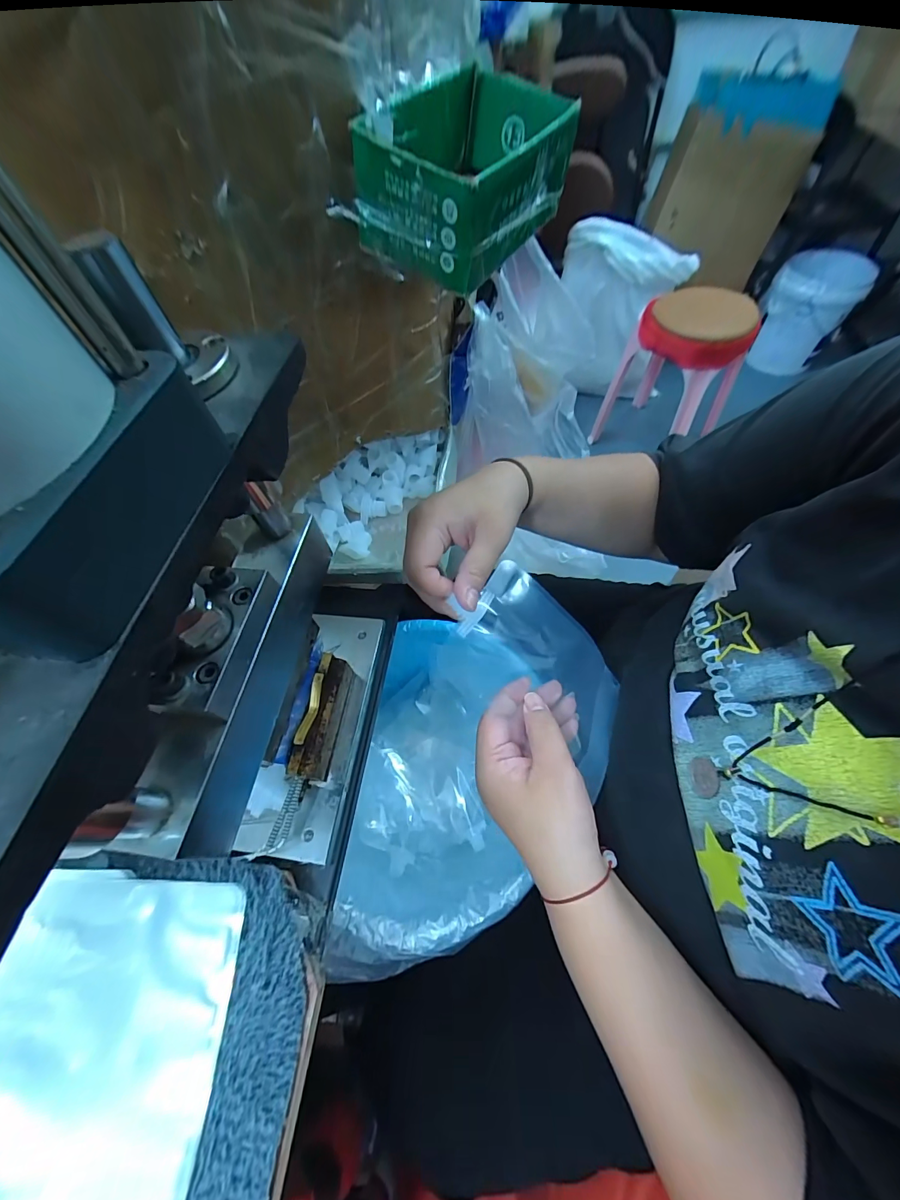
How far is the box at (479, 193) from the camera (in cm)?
28.8
